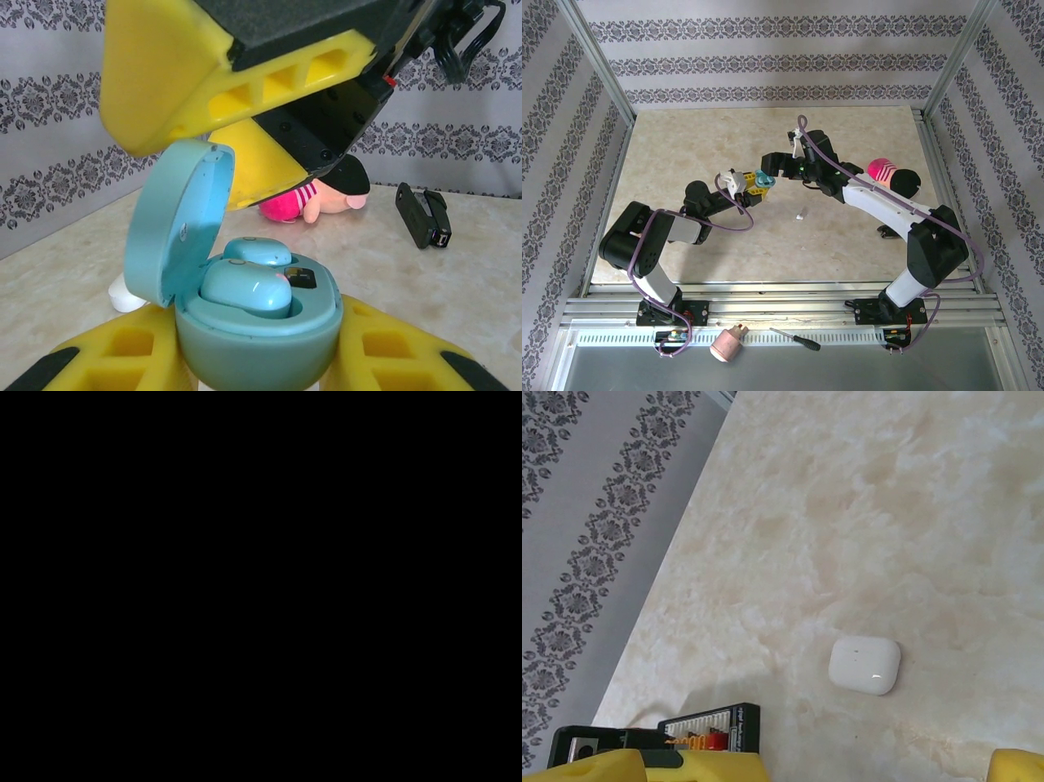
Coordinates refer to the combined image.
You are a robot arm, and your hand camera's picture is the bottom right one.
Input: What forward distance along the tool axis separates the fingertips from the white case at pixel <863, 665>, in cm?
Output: Around 20.0 cm
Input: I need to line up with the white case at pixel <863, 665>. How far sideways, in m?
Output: Right 0.038 m
